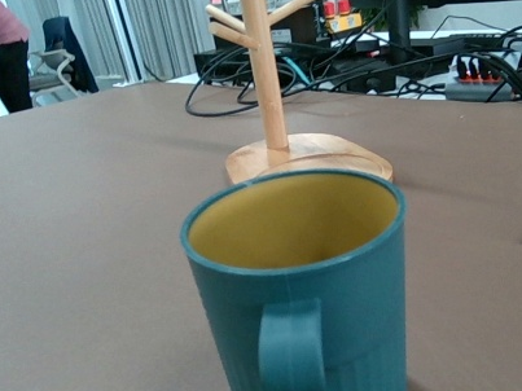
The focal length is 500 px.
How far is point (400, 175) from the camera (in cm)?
46.0
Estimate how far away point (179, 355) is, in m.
0.27
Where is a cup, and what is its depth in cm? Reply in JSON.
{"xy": [297, 253], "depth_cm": 23.1}
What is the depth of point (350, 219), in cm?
21.9
